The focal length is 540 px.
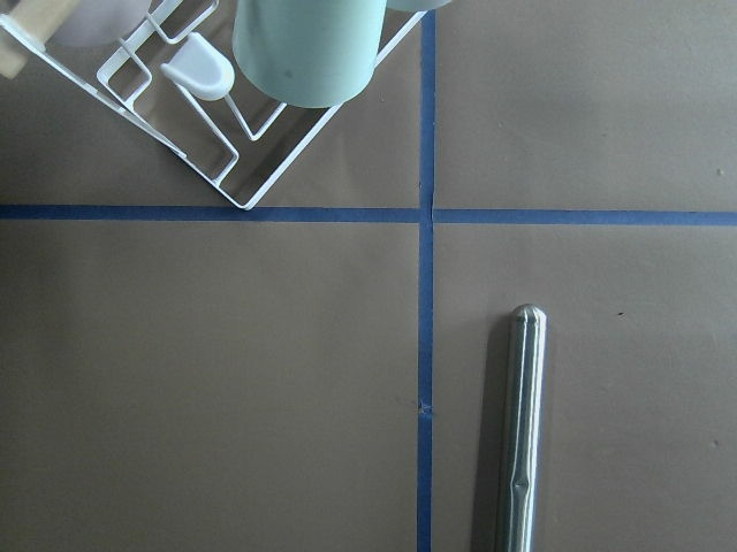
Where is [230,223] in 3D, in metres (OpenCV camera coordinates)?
(-0.093, -0.038, 0.362)

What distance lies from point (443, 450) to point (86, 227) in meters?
0.28

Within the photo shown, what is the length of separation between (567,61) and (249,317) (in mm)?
279

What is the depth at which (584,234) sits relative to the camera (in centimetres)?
36.9

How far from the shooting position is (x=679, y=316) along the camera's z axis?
1.219 ft

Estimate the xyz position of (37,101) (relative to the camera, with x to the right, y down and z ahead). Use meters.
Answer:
(-0.222, -0.119, 0.357)

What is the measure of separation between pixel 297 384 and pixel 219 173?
0.15 metres

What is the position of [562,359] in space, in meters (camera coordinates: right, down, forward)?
(0.133, 0.055, 0.369)

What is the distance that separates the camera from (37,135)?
0.36 metres

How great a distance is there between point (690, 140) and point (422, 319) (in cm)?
22.4

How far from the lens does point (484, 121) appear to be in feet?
1.20

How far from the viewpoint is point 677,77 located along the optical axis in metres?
0.37

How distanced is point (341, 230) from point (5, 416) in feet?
0.85

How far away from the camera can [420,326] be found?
36.7 centimetres

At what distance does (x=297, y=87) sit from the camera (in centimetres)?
26.0

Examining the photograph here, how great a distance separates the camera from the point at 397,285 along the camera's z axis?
14.41 inches

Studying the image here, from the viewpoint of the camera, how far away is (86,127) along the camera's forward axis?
358mm

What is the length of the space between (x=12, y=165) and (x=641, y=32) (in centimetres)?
43.7
